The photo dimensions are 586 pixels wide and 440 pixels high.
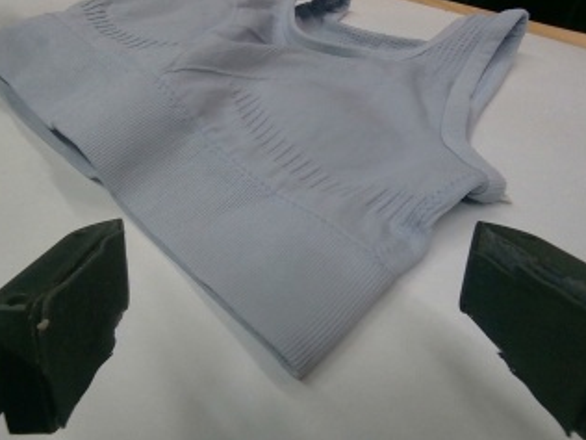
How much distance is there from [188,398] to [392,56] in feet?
0.947

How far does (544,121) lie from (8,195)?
13.04 inches

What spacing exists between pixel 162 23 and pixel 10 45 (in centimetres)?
10.3

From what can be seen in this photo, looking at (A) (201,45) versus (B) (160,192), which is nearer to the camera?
(B) (160,192)

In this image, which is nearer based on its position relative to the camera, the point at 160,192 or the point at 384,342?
the point at 384,342

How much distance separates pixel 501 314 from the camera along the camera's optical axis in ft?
0.282

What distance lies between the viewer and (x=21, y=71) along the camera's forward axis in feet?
0.796

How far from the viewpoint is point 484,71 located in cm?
31.6

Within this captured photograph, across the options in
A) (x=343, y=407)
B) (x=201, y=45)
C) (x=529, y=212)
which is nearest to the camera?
(x=343, y=407)

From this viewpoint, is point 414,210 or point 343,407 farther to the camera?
point 414,210

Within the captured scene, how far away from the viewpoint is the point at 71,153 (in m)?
0.225

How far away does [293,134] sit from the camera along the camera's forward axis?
0.751ft

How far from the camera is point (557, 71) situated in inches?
13.51

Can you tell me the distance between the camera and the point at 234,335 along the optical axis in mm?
151

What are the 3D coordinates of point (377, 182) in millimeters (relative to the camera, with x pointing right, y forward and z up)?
(42, 210, 19)

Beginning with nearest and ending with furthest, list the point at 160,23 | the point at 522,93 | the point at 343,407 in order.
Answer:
the point at 343,407
the point at 160,23
the point at 522,93

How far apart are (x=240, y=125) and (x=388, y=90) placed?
11.2 cm

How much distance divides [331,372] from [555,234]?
0.444ft

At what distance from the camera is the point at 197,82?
9.03 inches

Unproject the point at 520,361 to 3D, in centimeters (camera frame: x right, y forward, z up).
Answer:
(4.4, 8.2, -2.7)

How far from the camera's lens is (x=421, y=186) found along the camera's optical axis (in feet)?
0.671

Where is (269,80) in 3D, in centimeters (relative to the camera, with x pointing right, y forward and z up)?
(-1.5, 25.7, 8.9)

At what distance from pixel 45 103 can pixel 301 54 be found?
6.71 inches
